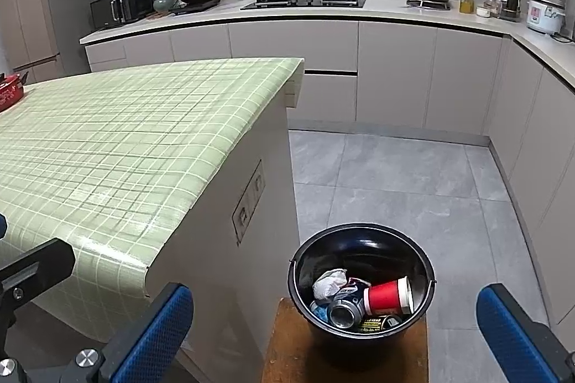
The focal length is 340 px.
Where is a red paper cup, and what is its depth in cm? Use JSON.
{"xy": [392, 296], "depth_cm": 55.1}
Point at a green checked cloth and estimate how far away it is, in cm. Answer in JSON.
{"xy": [101, 162], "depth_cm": 45.8}
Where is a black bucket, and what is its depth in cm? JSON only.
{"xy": [374, 254], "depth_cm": 64.6}
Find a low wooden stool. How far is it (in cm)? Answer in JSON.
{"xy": [297, 371], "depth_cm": 61.8}
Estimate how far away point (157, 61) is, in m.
1.99
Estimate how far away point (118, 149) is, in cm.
48.6
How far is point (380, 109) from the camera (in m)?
2.02
